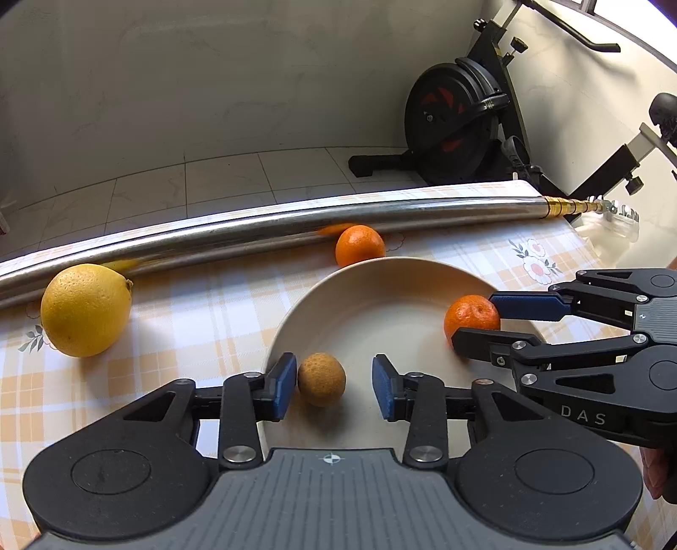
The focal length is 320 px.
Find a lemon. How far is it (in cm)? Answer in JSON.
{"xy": [85, 304], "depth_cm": 12.8}
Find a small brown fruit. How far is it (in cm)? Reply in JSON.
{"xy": [320, 379], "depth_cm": 14.4}
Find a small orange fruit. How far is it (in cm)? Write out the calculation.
Location: (360, 243)
Edge pixels: (335, 249), (381, 237)
Apparent span = sqrt((381 - 335)**2 + (249 - 237)**2) = 48 px
True span ~ 3.4 cm
Distance from the camera = focal length * true span / apparent span = 320 * 3.4 / 48 = 22.7 cm
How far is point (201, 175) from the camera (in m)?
1.052
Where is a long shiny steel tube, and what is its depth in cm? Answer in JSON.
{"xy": [198, 243], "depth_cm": 20.2}
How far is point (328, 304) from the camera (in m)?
0.192
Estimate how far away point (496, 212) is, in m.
0.300
